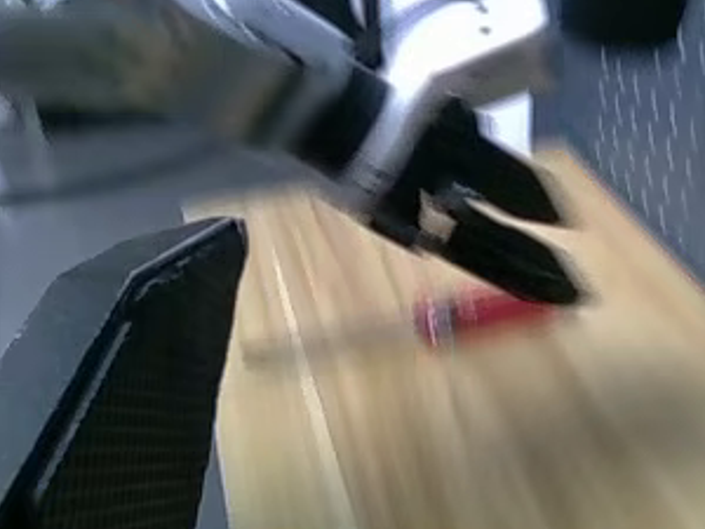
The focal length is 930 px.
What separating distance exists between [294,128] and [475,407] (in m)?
0.191

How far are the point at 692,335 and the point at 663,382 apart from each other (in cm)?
4.7

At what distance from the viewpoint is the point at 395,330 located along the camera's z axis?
551mm

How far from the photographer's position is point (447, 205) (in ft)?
1.341

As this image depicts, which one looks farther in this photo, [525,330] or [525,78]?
[525,330]

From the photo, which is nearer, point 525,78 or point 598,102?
point 525,78

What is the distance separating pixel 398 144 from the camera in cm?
38.3

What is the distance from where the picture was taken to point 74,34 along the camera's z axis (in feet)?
1.070

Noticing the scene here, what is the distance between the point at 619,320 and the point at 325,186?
0.229 metres

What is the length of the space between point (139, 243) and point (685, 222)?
1.719ft

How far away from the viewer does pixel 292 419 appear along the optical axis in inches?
19.32

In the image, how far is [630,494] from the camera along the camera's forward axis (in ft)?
1.386

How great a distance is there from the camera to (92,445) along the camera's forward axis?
7.0cm

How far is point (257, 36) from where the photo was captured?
35.0 cm

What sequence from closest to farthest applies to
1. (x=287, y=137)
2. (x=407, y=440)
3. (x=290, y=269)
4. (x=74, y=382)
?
1. (x=74, y=382)
2. (x=287, y=137)
3. (x=407, y=440)
4. (x=290, y=269)

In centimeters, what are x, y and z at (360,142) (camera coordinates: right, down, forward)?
(0.4, -5.1, 38.3)

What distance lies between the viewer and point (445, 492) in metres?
0.435

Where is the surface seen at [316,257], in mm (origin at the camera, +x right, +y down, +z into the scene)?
(-22, -6, 632)

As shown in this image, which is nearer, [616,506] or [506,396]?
[616,506]

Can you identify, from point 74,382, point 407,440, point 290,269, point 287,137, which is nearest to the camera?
point 74,382

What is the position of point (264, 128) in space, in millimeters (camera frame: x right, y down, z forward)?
(-34, -55, 373)

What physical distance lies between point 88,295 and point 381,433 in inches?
15.95

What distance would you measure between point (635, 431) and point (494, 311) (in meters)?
0.116
